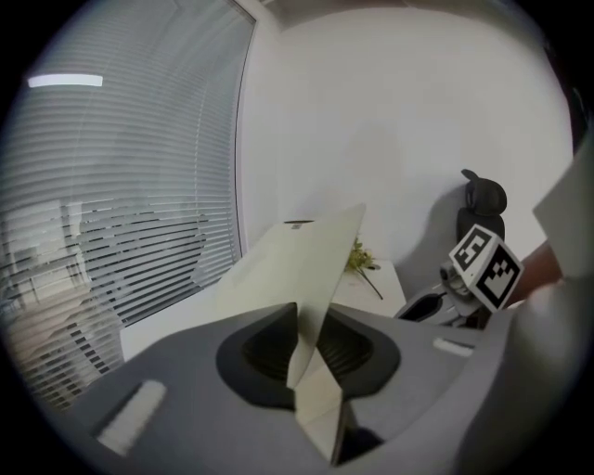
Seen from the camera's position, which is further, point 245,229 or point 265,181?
point 265,181

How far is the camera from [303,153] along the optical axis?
66.3 centimetres

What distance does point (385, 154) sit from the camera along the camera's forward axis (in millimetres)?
510

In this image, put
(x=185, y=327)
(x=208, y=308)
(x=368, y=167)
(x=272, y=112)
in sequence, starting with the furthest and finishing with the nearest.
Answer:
(x=272, y=112), (x=368, y=167), (x=208, y=308), (x=185, y=327)

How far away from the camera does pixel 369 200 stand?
1.912 feet

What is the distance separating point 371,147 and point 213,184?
683 mm

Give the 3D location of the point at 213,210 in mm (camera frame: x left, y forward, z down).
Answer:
(318, 468, -97)

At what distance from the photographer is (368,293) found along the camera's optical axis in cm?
37.4

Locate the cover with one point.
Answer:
(300, 264)

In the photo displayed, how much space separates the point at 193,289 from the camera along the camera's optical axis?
1.317ft

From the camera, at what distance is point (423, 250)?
512mm

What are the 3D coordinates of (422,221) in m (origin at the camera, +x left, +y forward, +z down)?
(-0.548, 0.497, -0.066)

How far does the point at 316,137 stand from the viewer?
24.39 inches

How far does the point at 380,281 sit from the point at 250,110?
0.90m

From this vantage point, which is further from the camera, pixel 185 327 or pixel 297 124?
pixel 297 124

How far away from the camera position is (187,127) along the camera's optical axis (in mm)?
321

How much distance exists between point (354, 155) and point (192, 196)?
26.74 inches

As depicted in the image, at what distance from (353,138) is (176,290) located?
928mm
